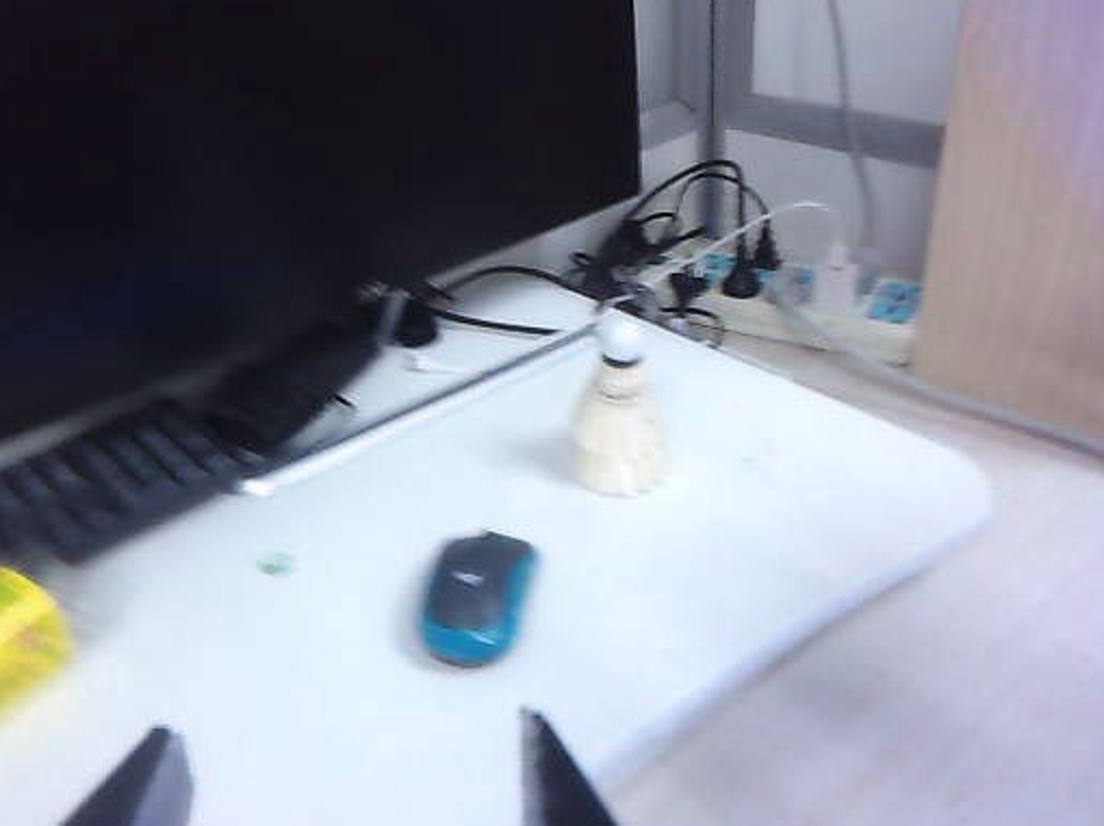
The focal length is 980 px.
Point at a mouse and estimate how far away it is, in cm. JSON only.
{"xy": [480, 579], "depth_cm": 51.9}
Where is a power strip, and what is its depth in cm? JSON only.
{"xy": [879, 328], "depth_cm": 82.0}
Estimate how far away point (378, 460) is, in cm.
68.7
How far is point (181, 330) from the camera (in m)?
0.65
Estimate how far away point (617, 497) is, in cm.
62.5
